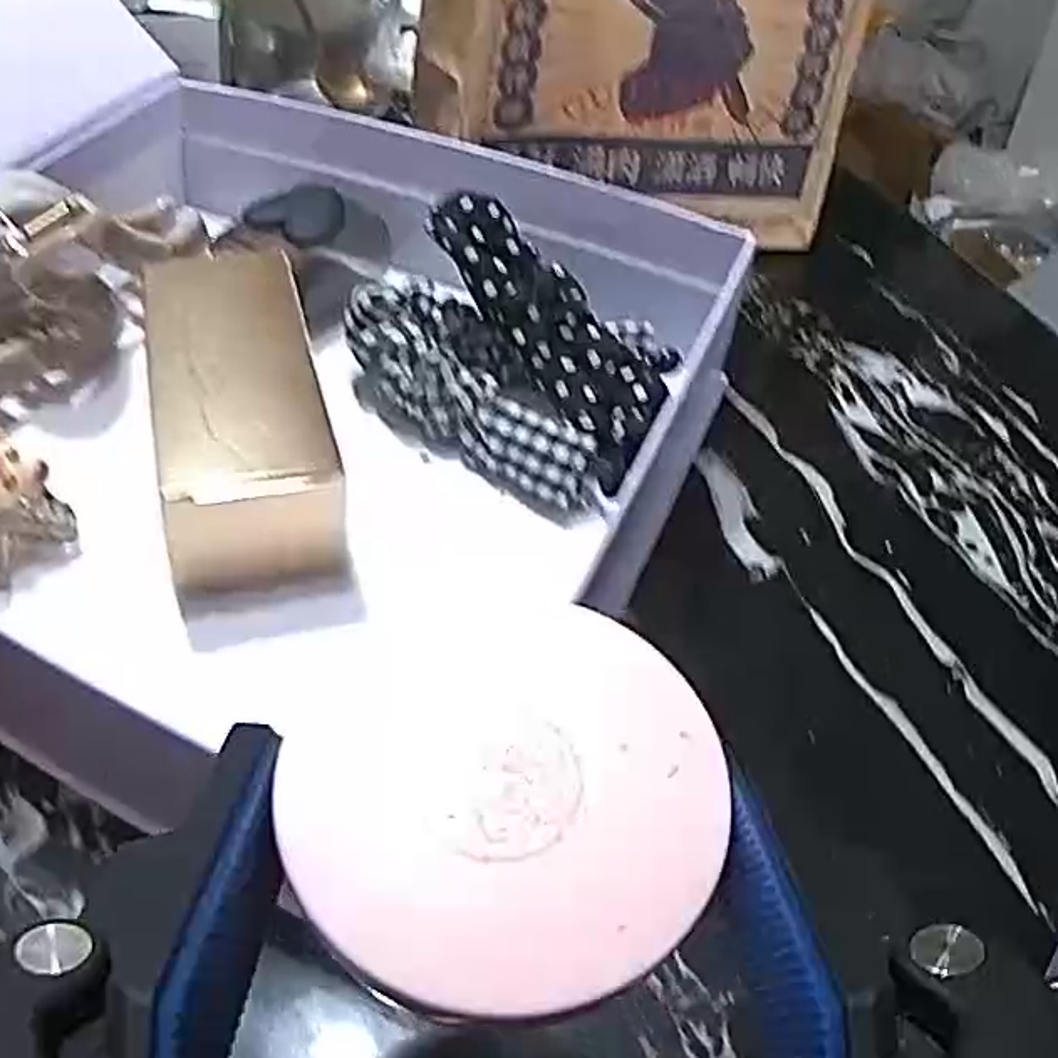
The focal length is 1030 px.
where is the round pink compact @ x=497, y=829 relative to the gold box @ x=237, y=404 in camera left/right, up/down, forward/back terms?
A. right by 6.4 cm, up by 5.5 cm, back by 14.9 cm
B. right by 6.4 cm, down by 5.5 cm, back by 14.9 cm
C. left by 6.4 cm, up by 5.5 cm, back by 14.9 cm
D. left by 6.4 cm, down by 5.5 cm, back by 14.9 cm
Answer: B. right by 6.4 cm, down by 5.5 cm, back by 14.9 cm
Would the gripper, opening to 2 cm, be wide enough for the gold box @ x=237, y=404?
A. No
B. Yes
Answer: A. No
